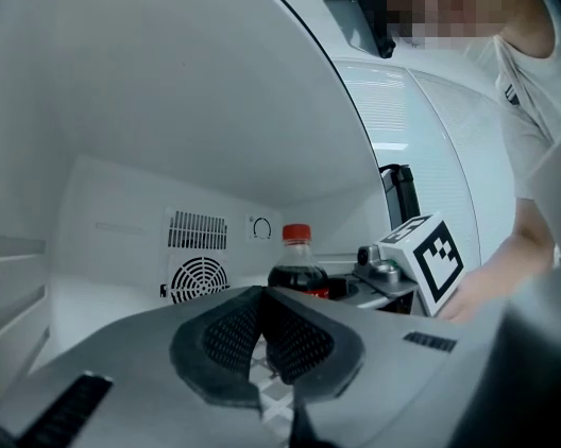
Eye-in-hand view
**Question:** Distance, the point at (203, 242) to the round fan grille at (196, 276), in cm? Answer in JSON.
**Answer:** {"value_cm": 4.7}

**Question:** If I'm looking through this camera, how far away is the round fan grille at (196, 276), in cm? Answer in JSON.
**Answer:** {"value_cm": 18.8}

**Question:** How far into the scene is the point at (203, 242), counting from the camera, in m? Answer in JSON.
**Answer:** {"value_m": 0.205}

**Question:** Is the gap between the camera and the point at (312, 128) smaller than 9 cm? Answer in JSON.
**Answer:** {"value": false}

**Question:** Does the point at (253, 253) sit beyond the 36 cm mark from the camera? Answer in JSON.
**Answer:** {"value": false}

